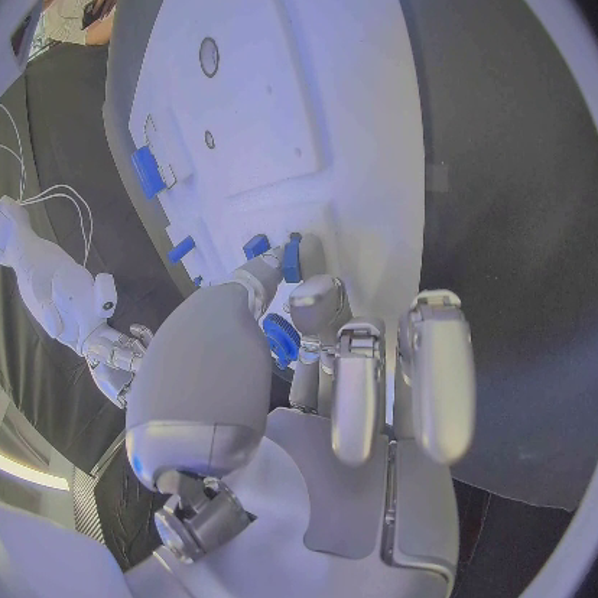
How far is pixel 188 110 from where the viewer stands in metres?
0.120

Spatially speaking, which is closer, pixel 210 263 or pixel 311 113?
pixel 311 113

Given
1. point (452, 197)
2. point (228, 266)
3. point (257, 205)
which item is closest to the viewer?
point (452, 197)

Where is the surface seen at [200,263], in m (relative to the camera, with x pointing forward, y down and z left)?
(0.267, -0.043, 0.147)

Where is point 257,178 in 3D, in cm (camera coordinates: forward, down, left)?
(11.7, -6.3, 2.6)

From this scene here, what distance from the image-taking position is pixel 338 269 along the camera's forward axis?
0.126 meters

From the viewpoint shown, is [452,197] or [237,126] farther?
[237,126]

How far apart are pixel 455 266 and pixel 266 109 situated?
0.122 m

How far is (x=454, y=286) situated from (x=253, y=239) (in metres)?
0.138

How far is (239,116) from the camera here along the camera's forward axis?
9.7 cm

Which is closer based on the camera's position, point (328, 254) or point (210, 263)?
point (328, 254)

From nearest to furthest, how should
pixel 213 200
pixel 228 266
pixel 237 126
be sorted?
pixel 237 126
pixel 213 200
pixel 228 266

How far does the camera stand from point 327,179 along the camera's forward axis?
0.100 m

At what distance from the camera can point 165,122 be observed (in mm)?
134

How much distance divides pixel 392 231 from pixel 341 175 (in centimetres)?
3.6

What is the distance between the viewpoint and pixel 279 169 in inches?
4.09

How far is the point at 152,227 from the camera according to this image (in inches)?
17.74

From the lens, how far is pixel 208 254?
0.767 feet

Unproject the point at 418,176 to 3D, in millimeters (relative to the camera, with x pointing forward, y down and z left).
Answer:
(74, -44, -55)

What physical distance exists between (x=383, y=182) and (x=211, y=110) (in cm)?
12.1

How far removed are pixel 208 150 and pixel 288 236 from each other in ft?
0.294

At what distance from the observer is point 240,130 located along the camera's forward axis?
4.03 inches

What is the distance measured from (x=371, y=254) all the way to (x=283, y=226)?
2.36 inches
